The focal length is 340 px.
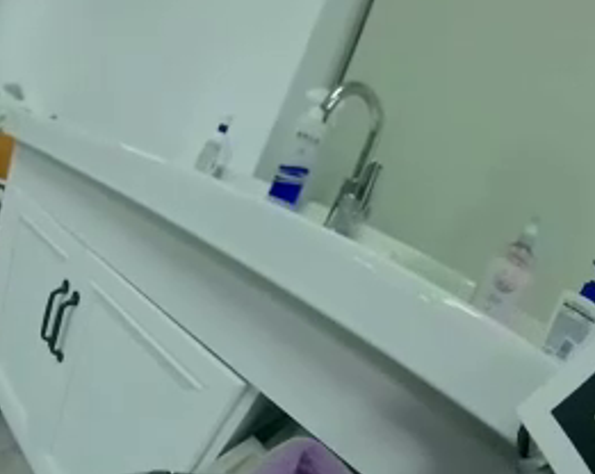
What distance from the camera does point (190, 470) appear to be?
0.938 feet

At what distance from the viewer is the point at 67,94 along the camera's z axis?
1.28m

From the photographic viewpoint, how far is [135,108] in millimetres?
1055

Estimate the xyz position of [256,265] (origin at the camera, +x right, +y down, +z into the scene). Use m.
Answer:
(-0.028, 0.020, 0.244)

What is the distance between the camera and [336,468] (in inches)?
5.41

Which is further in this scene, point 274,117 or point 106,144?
point 274,117

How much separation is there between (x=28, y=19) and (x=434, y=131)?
7.874 feet

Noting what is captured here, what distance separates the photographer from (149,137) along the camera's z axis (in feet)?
3.31

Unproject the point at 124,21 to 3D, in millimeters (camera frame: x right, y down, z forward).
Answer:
(-589, -868, 1147)

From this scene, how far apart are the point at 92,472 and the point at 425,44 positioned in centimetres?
115.1

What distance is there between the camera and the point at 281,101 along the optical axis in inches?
32.67

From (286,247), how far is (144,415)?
257mm

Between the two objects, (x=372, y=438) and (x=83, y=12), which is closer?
(x=372, y=438)

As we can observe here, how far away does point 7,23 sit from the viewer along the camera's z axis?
72.33 inches

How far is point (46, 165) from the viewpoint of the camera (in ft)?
1.47

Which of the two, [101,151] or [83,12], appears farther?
[83,12]

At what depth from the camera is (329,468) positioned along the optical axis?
0.444 ft

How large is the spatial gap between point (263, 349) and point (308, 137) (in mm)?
496

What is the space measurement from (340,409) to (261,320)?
9.3cm

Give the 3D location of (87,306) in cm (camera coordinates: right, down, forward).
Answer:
(-26.2, 8.4, 37.4)

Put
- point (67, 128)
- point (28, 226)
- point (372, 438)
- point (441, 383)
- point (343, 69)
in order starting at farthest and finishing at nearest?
1. point (343, 69)
2. point (28, 226)
3. point (67, 128)
4. point (372, 438)
5. point (441, 383)

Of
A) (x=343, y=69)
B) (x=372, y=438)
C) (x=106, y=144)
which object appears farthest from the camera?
(x=343, y=69)

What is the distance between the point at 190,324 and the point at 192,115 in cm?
78.9
